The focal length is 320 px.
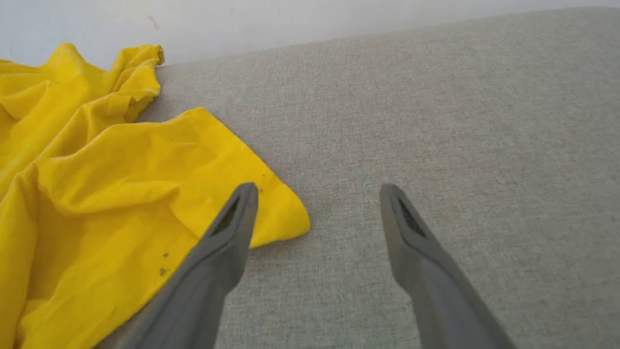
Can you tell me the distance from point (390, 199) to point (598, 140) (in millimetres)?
168

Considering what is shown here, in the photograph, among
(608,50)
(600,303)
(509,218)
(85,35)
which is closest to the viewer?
(600,303)

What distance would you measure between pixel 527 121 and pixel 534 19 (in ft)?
0.494

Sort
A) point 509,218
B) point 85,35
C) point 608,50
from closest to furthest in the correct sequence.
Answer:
1. point 509,218
2. point 608,50
3. point 85,35

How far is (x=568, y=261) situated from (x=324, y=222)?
0.113 m

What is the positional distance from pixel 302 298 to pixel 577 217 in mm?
138

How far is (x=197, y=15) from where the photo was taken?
1.309 ft

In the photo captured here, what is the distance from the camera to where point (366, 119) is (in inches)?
8.49

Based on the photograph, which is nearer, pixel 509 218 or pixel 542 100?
pixel 509 218

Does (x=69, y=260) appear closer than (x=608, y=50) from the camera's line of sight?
Yes

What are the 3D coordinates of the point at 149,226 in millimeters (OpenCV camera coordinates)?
(-87, 28, 179)

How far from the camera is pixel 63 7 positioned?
15.48 inches

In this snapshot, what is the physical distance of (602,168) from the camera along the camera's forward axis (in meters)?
0.167

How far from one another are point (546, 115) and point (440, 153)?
0.077m

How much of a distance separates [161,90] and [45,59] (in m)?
0.320

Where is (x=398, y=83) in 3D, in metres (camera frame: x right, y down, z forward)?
(0.066, -0.068, 0.237)

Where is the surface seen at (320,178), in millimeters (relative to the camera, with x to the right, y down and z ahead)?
(6, 2, 190)

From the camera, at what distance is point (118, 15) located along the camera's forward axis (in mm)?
402

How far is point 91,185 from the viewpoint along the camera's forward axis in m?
0.182

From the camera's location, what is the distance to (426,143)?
194mm

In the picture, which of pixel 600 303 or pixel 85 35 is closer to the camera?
pixel 600 303

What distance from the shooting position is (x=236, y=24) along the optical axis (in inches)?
16.06

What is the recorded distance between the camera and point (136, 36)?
425mm
